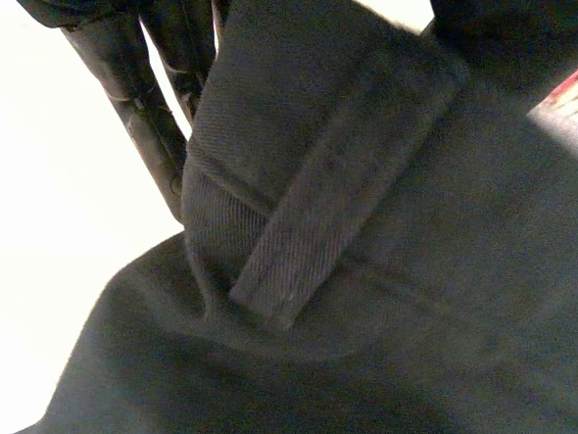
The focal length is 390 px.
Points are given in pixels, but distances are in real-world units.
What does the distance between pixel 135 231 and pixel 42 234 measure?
0.389 ft

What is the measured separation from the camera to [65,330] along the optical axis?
0.533 metres

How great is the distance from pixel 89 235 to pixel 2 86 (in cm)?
22.1

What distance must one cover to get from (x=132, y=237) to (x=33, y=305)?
15.1cm

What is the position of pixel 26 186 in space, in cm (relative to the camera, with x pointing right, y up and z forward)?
(-34.9, 4.0, 51.8)

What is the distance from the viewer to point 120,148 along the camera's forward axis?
581 millimetres

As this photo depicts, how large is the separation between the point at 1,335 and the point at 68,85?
1.133 feet

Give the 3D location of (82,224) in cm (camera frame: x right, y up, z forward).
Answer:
(-29.2, -1.1, 55.0)

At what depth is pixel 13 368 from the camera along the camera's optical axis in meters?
0.502

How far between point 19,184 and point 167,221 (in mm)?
198

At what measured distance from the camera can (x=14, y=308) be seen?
1.658 ft

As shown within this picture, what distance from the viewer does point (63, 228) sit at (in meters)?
0.538

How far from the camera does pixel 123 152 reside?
582 mm

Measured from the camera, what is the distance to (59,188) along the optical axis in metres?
0.537

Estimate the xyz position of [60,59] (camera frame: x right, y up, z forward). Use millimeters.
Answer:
(-320, 221, 544)

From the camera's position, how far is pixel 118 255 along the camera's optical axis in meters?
0.572

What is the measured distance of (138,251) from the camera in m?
0.589

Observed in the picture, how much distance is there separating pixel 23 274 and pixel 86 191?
0.135 meters
